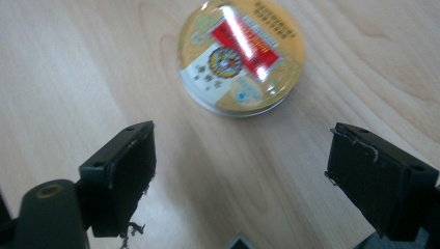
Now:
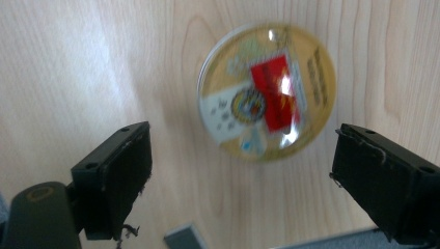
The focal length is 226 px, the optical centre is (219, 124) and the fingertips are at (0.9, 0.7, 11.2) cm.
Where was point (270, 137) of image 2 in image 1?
[259, 81]
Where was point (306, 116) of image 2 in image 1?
[282, 52]
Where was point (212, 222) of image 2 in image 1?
[263, 225]
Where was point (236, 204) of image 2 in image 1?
[278, 190]
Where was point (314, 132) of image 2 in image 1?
[299, 61]
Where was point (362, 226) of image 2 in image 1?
out of view
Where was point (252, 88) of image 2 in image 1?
[220, 47]
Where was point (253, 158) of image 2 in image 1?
[254, 104]
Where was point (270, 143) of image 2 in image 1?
[262, 86]
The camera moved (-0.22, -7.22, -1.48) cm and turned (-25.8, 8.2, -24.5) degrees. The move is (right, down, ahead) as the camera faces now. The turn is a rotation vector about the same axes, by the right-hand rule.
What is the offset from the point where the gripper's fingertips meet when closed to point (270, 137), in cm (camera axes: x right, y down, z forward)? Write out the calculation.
In image 1: (259, 81)
Lens distortion: small
Without the rotation = (259, 81) rotated by (25.8, -8.2, 24.5) degrees = (272, -18)
Shift in y = -18 - 137 = -155 px
Pixels from centre = -18 - 124 = -142 px
Depth = (focal length · move down - pixels from centre · move ahead) / shift = (226 · (-7.22) - (-142) · (-1.48)) / (-155) = (-1631.72 - 210.16) / (-155) = -1841.88 / (-155) = 11.9 cm
Right of the camera = (x - centre x) · depth / focal length = (270 - 219) · 11.9 / 226 = 2.7 cm
Down from the camera = (y - centre y) · depth / focal length = (137 - 124) · 11.9 / 226 = 0.7 cm
Offset = (right, down, depth) - fingertips = (2.7, 0.7, 11.9) - (0.9, 0.7, 11.2) = (1.8, 0.0, 0.7) cm
If I closed now, would that point be between the fingertips? maybe
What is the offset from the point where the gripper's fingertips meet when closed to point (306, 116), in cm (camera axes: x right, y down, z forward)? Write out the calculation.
In image 1: (282, 52)
Lens distortion: small
Without the rotation = (282, 52) rotated by (25.8, -8.2, 24.5) degrees = (314, -41)
Shift in y = -41 - 116 = -157 px
Pixels from centre = -41 - 124 = -165 px
Depth = (focal length · move down - pixels from centre · move ahead) / shift = (226 · (-7.22) - (-165) · (-1.48)) / (-157) = (-1631.72 - 244.2) / (-157) = -1875.92 / (-157) = 11.9 cm
Right of the camera = (x - centre x) · depth / focal length = (306 - 219) · 11.9 / 226 = 4.6 cm
Down from the camera = (y - centre y) · depth / focal length = (116 - 124) · 11.9 / 226 = -0.4 cm
Offset = (right, down, depth) - fingertips = (4.6, -0.4, 11.9) - (0.9, 0.7, 11.2) = (3.7, -1.1, 0.7) cm
If I closed now, would that point be between the fingertips? maybe
